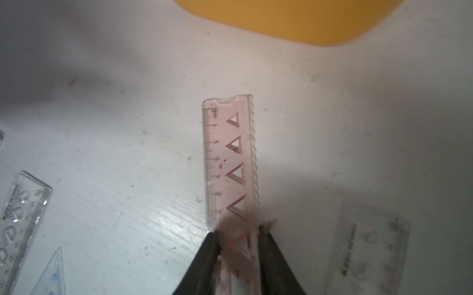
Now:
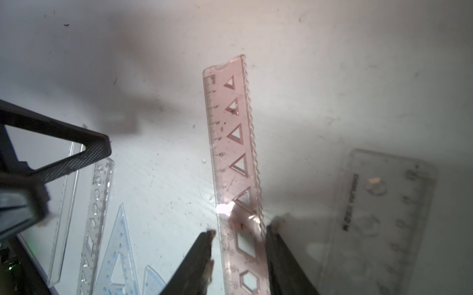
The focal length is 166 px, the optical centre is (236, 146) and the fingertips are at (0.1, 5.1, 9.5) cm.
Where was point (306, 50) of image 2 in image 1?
[315, 107]
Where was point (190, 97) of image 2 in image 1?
[187, 125]
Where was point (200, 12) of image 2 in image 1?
[210, 41]
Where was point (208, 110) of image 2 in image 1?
[206, 144]
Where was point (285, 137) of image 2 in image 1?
[290, 183]
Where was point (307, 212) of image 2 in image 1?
[311, 258]
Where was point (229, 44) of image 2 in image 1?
[241, 81]
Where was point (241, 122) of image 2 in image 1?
[244, 161]
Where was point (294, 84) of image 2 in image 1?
[302, 134]
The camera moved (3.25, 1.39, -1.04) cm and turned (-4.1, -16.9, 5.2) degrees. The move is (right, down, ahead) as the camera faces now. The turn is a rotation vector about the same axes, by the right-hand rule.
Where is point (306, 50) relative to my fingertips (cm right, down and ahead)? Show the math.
Same point in image 1: (315, 107)
Lens distortion: small
Corrected for the turn = (315, 107) rotated by (4.1, 16.9, -5.2) degrees = (384, 73)
Disparity in x = 384 - 306 = 78 px
Pixels from centre = 384 - 236 = 148 px
Depth = (focal length * move right - pixels from centre * move ahead) / disparity = (166 * 3.25 - 148 * (-1.04)) / 78 = (539.5 - (-153.92)) / 78 = 693.42 / 78 = 8.9 cm
Right of the camera: about 3.8 cm
Down from the camera: about -4.8 cm
From the fingertips = (right, down, depth) - fingertips = (3.8, -4.8, 8.9) - (0.1, 5.1, 9.5) = (3.7, -9.9, -0.6) cm
Between the fingers? no
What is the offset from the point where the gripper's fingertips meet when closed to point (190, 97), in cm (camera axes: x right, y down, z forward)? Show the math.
Same point in image 1: (187, 125)
Lens distortion: small
Corrected for the turn = (187, 125) rotated by (4.1, 16.9, -5.2) degrees = (235, 116)
Disparity in x = 235 - 190 = 45 px
Pixels from centre = 235 - 236 = -1 px
Depth = (focal length * move right - pixels from centre * move ahead) / disparity = (166 * 3.25 - (-1) * (-1.04)) / 45 = (539.5 - 1.04) / 45 = 538.46 / 45 = 12.0 cm
Right of the camera: about -3.3 cm
Down from the camera: about -3.3 cm
From the fingertips = (right, down, depth) - fingertips = (-3.3, -3.3, 12.0) - (0.1, 5.1, 9.5) = (-3.4, -8.4, 2.5) cm
Between the fingers? no
